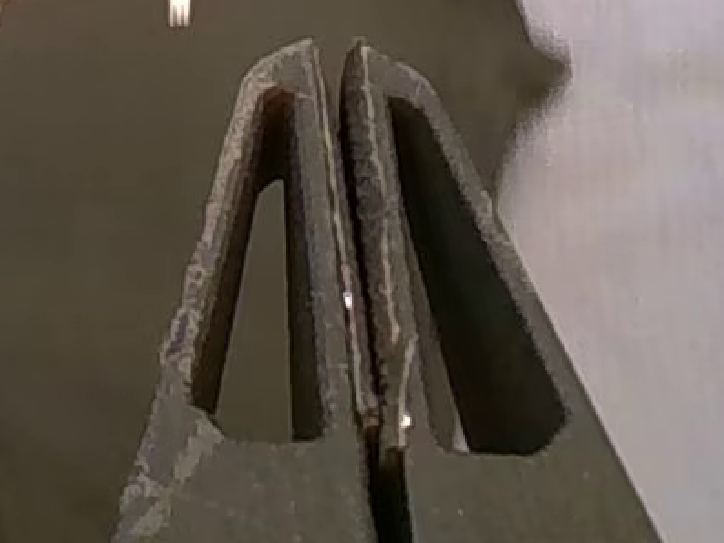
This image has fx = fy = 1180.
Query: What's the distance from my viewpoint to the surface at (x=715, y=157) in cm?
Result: roughly 43.8 centimetres
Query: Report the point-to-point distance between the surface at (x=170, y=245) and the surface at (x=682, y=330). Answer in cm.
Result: roughly 17.0 centimetres
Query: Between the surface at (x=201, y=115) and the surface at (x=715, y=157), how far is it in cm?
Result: roughly 18.6 centimetres
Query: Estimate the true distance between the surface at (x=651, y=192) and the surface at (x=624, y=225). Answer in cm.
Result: roughly 1.8 centimetres
